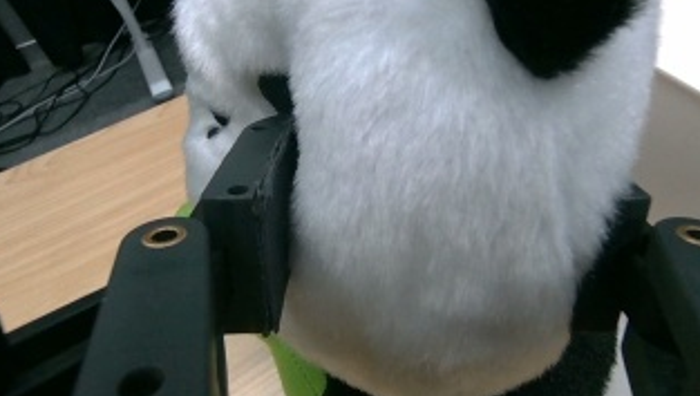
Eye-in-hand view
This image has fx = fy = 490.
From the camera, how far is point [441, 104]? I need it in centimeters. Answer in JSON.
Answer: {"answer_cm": 7.3}
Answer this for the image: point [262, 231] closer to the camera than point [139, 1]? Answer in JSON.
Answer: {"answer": true}
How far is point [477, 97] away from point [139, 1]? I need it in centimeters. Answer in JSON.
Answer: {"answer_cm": 219.9}
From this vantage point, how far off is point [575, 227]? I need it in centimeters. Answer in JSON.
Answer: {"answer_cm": 7.9}
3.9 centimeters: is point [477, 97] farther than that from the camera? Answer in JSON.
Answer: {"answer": true}
